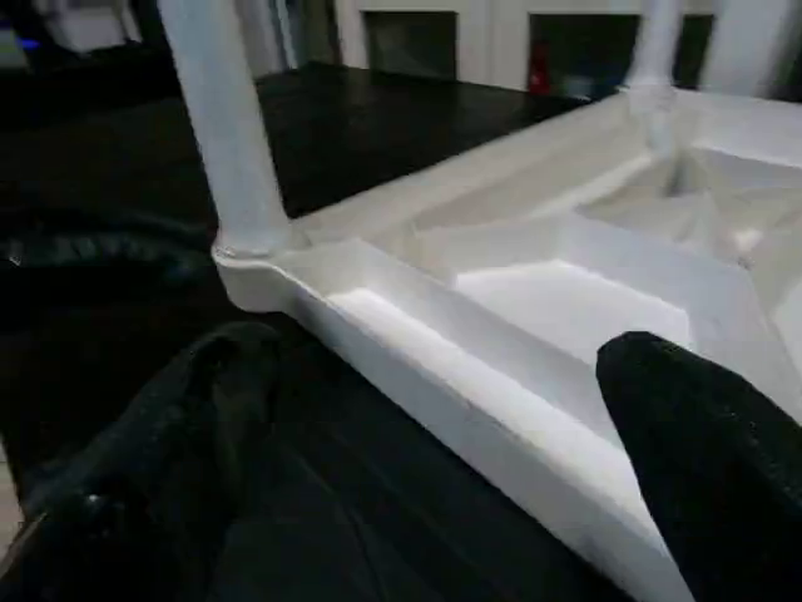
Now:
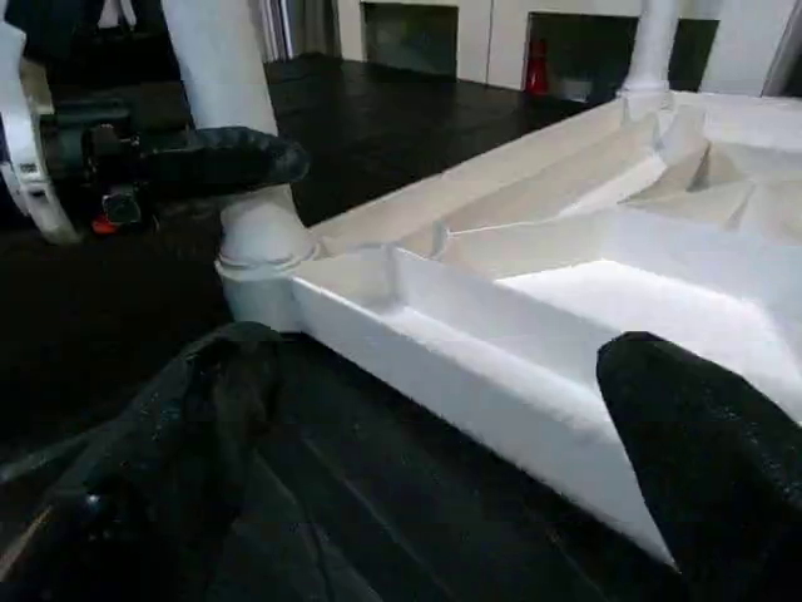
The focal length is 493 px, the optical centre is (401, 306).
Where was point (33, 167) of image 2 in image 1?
moved
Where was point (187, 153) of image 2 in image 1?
moved
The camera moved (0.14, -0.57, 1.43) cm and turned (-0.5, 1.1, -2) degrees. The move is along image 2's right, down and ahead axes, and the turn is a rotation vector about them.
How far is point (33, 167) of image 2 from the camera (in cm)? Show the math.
In image 1: it moved, so can't triangulate
Estimated depth ≈ 19.5 cm
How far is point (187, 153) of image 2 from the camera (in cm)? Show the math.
In image 1: it moved, so can't triangulate
Estimated depth ≈ 21.5 cm
